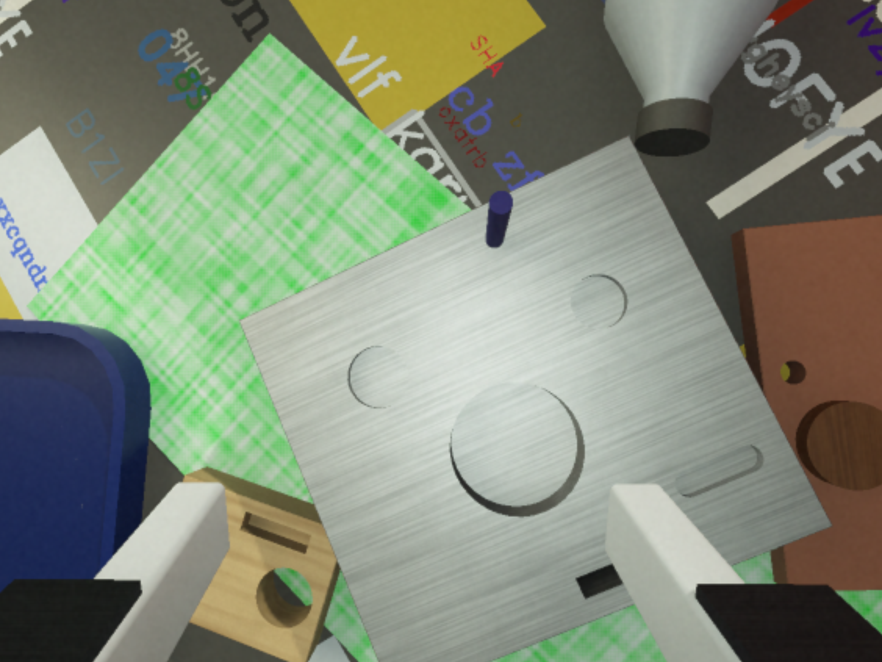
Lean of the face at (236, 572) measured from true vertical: 90 degrees
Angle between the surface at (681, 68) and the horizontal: 32 degrees
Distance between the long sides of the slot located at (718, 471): 10 millimeters
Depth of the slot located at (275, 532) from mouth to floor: 10 millimeters
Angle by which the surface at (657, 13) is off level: 49 degrees
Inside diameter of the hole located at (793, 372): 11 millimeters
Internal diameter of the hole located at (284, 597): 28 millimeters
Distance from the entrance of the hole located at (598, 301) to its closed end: 5 millimeters
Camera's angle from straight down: 5 degrees
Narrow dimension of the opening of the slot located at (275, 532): 9 millimeters
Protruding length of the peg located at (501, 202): 50 millimeters
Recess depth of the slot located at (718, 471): 5 millimeters
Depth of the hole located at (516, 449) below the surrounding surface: 16 millimeters
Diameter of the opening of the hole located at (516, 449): 52 millimeters
